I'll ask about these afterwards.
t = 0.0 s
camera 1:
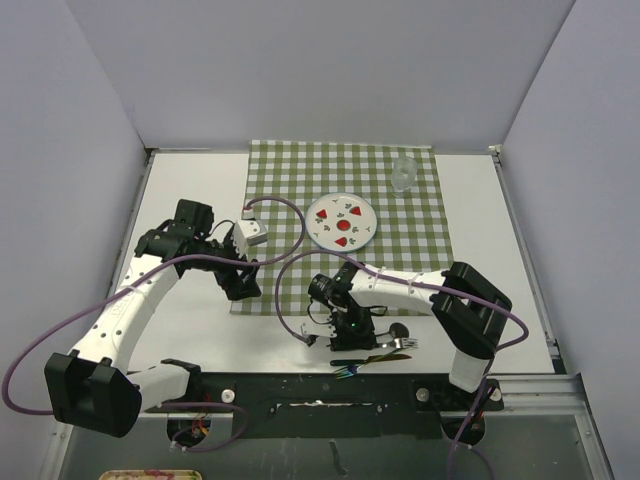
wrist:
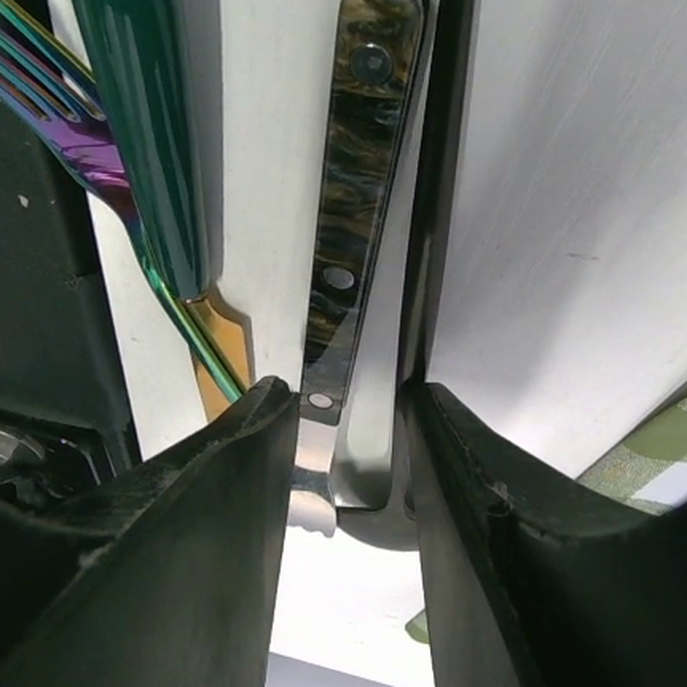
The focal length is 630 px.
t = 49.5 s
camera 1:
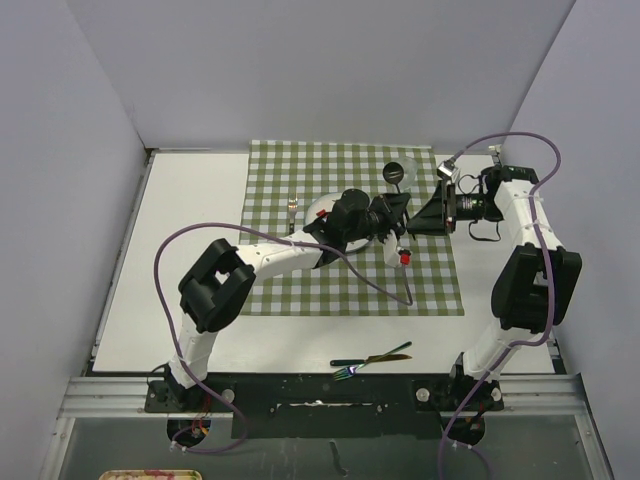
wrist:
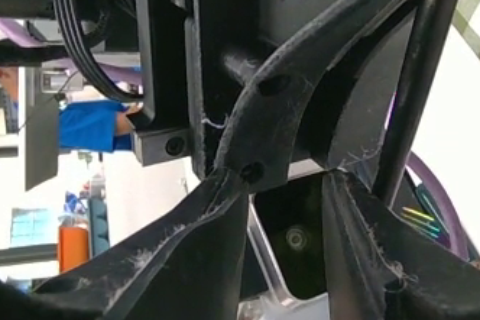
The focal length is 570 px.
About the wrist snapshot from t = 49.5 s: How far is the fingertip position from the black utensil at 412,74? about 4.8 cm
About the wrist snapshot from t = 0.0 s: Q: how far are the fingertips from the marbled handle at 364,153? about 6.2 cm
